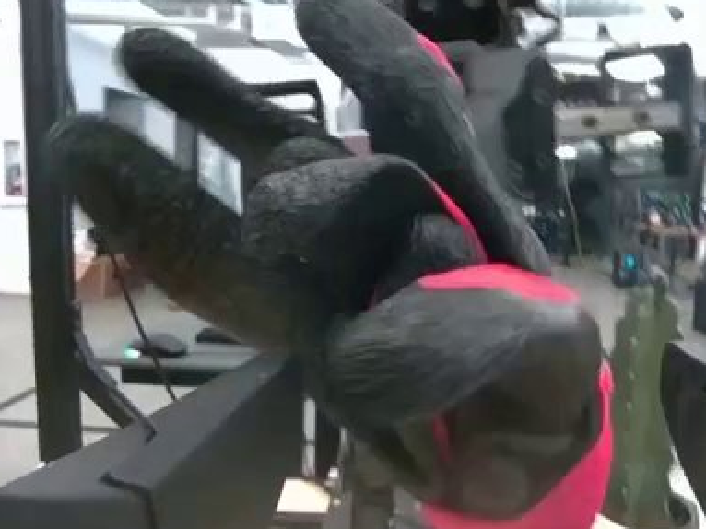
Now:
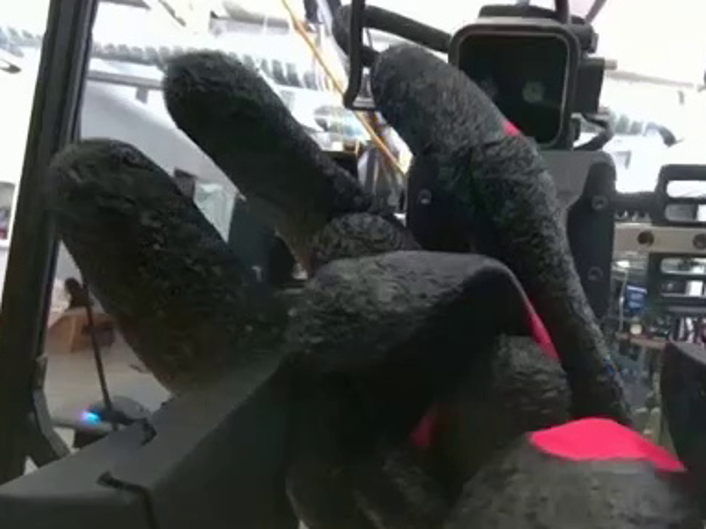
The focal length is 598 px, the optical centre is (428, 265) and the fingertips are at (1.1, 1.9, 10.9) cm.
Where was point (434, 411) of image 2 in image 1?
[378, 289]
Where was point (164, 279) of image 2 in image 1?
[152, 216]
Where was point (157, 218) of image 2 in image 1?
[134, 167]
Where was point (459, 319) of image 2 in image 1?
[371, 205]
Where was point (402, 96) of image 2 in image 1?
[321, 30]
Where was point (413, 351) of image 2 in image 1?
[338, 234]
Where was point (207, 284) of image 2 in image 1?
[185, 215]
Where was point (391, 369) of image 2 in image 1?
[328, 256]
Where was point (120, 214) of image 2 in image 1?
[105, 169]
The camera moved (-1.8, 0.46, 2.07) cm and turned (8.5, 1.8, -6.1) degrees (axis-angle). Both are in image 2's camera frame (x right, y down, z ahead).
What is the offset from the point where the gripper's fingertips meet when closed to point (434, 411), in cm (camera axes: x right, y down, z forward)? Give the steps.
Same point in image 1: (378, 289)
Lens distortion: small
Corrected for the turn = (378, 289) rotated by (-8.5, -1.8, 6.1) degrees = (351, 372)
Parallax in x = 351 - 434 = -83 px
Pixels from centre = 351 - 428 = -77 px
Depth = (focal length * move right - pixels from centre * move ahead) / parallax = (598 * (-1.8) - (-77) * 2.07) / (-83) = (-1076.4 - (-159.39)) / (-83) = -917.01 / (-83) = 11.0 cm
Right of the camera = (x - centre x) * depth / focal length = (434 - 428) * 11.0 / 598 = 0.1 cm
Down from the camera = (y - centre y) * depth / focal length = (411 - 265) * 11.0 / 598 = 2.7 cm
From the fingertips = (right, down, depth) - fingertips = (0.1, 2.7, 11.0) - (1.1, 1.9, 10.9) = (-1.0, 0.8, 0.1) cm
Between the fingers? yes
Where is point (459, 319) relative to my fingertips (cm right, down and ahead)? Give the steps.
Same point in image 1: (371, 205)
Lens distortion: small
Corrected for the turn = (371, 205) rotated by (-8.5, -1.8, 6.1) degrees = (354, 287)
Parallax in x = 354 - 459 = -105 px
Pixels from centre = 354 - 428 = -74 px
Depth = (focal length * move right - pixels from centre * move ahead) / parallax = (598 * (-1.8) - (-74) * 2.07) / (-105) = (-1076.4 - (-153.18)) / (-105) = -923.22 / (-105) = 8.8 cm
Right of the camera = (x - centre x) * depth / focal length = (459 - 428) * 8.8 / 598 = 0.5 cm
Down from the camera = (y - centre y) * depth / focal length = (319 - 265) * 8.8 / 598 = 0.8 cm
From the fingertips = (right, down, depth) - fingertips = (0.5, 0.8, 8.8) - (1.1, 1.9, 10.9) = (-0.6, -1.1, -2.1) cm
Between the fingers? maybe
